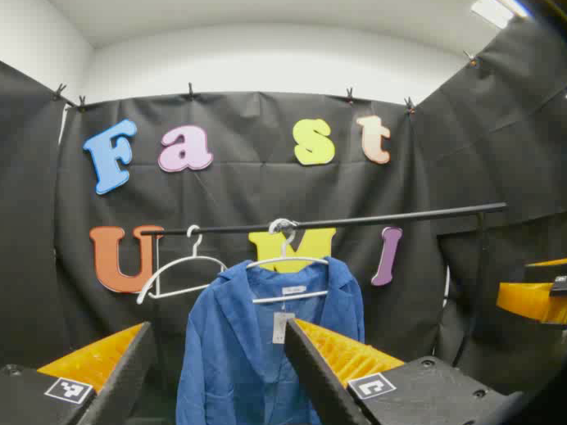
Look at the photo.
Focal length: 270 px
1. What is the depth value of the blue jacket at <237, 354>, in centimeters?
roughly 44.3 centimeters
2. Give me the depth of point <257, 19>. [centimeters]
roughly 146.3 centimeters
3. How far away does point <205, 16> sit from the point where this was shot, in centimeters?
roughly 133.6 centimeters
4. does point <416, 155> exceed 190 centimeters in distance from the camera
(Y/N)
N
